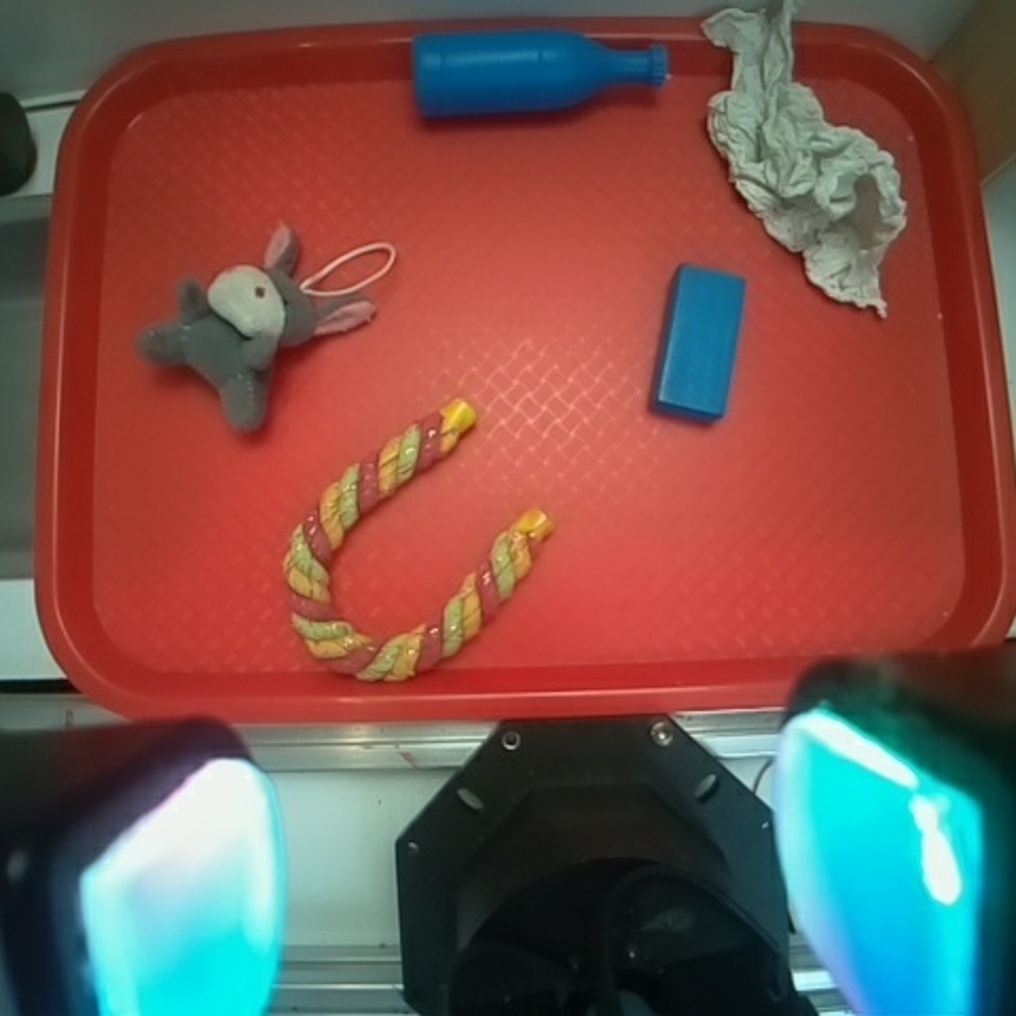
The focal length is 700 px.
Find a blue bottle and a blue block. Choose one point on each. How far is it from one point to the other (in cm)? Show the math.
Blue bottle: at (525, 75), depth ≈ 28.2 cm
Blue block: at (701, 341), depth ≈ 27.9 cm
Offset in the image plane ≈ 13.3 cm
Depth offset = 28.2 − 27.9 = 0.3 cm
Total distance = √(offset in the image plane² + depth offset²) = √(13.3² + 0.3²) = 13.3 cm
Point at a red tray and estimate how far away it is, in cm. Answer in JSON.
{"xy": [525, 212], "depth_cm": 29.6}
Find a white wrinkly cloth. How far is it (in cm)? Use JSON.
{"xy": [805, 159], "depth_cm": 28.7}
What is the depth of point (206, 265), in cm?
29.1
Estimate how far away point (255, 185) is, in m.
0.295
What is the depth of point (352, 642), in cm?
26.6
